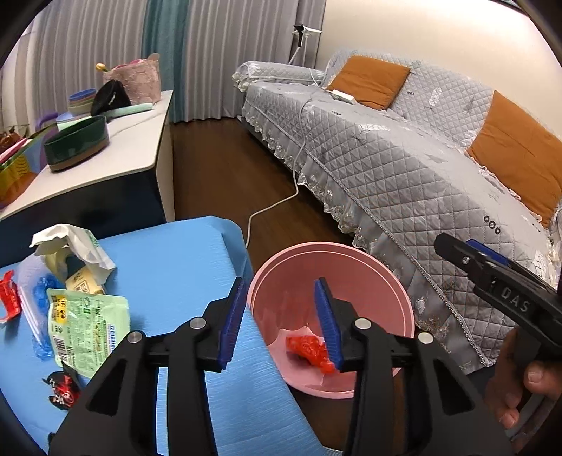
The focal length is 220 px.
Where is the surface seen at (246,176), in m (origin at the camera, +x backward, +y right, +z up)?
(-1.067, -0.176, 0.268)

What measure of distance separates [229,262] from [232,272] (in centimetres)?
1.6

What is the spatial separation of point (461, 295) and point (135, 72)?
114.8cm

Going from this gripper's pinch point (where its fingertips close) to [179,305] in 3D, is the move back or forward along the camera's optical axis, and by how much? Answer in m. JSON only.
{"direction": "forward", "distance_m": 0.081}

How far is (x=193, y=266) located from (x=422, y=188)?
1.610 feet

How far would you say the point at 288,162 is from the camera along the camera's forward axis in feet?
3.210

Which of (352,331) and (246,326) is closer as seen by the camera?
(352,331)

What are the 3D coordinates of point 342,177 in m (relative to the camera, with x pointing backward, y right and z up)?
(-0.671, 0.199, 0.168)

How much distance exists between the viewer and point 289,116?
875 millimetres

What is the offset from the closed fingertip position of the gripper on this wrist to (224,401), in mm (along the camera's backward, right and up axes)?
(-14, -51, -122)

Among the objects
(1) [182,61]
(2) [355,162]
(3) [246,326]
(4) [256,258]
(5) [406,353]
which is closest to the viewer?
(5) [406,353]

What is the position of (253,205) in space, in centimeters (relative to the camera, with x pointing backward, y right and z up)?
(-89.1, -11.6, 9.6)

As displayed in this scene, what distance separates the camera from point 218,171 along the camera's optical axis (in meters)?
1.084

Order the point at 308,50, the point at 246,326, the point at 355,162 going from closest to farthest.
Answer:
1. the point at 246,326
2. the point at 355,162
3. the point at 308,50

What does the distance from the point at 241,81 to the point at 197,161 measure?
2.377 ft

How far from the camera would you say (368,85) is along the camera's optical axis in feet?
3.329

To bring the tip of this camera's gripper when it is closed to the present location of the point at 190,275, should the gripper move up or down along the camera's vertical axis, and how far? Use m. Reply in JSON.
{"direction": "down", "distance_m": 0.022}

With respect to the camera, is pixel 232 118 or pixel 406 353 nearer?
pixel 406 353

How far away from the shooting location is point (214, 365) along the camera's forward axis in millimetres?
60

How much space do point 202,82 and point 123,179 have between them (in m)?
1.918

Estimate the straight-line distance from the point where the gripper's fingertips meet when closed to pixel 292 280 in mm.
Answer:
252

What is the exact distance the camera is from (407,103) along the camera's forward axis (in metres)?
0.933

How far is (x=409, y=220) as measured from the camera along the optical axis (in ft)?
1.548

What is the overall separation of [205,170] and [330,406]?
113.7 cm

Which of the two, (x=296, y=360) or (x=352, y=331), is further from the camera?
(x=296, y=360)

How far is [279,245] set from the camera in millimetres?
741

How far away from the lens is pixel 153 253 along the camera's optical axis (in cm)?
25.6
